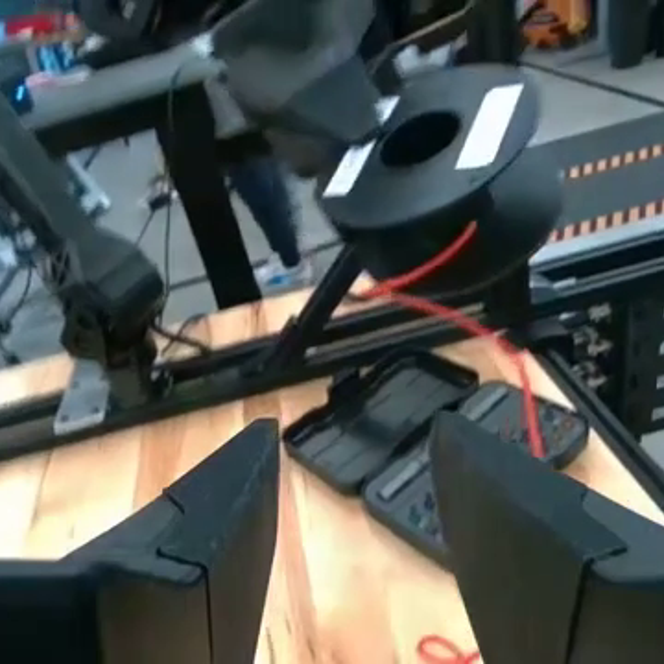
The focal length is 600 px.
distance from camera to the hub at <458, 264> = 17.2 centimetres
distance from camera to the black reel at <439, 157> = 16.1 centimetres
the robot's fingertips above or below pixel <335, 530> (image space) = above
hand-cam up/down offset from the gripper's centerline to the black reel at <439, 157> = up: 4.6 centimetres
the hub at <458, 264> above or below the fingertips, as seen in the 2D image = above
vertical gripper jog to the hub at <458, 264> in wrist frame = up: 1.6 centimetres
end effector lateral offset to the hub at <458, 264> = right: 3.3 centimetres
